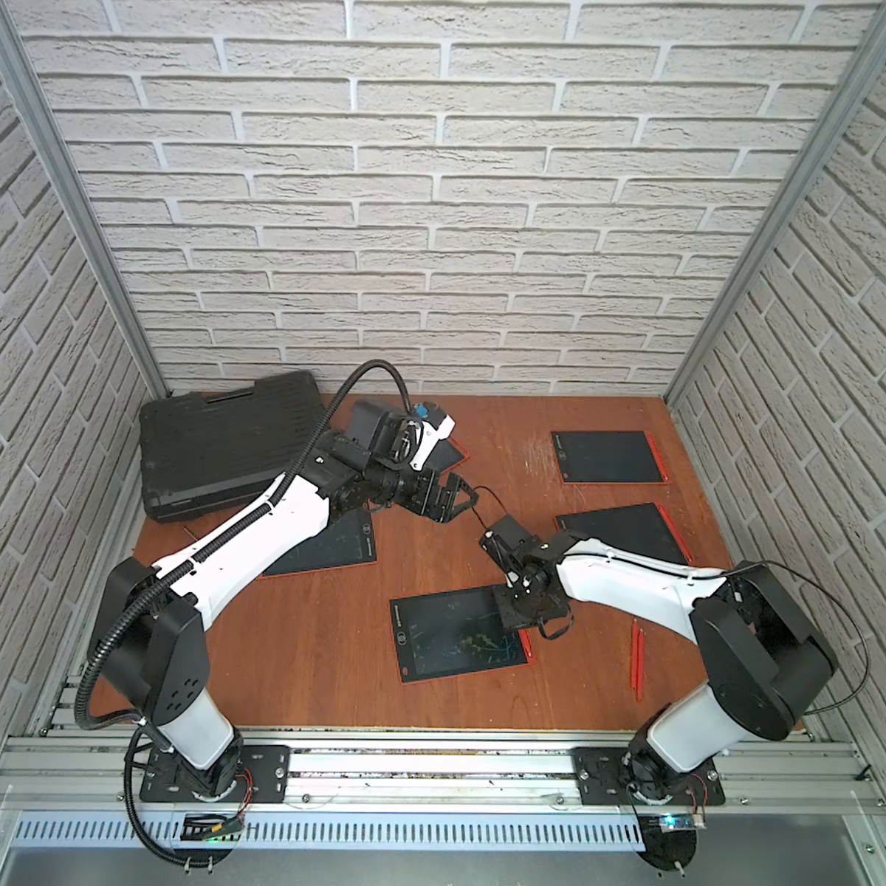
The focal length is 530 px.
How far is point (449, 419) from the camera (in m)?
0.738
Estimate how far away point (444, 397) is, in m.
1.241
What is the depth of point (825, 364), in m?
0.833
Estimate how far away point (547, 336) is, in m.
1.152
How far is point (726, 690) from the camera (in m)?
0.477
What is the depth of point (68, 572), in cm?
92.0
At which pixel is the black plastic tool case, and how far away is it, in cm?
(215, 447), 106.4 cm
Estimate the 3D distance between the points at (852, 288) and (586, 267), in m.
0.403
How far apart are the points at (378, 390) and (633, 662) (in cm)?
75.9
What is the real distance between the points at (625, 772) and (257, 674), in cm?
55.8
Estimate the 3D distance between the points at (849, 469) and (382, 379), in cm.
85.2
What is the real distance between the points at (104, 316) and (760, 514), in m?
1.285
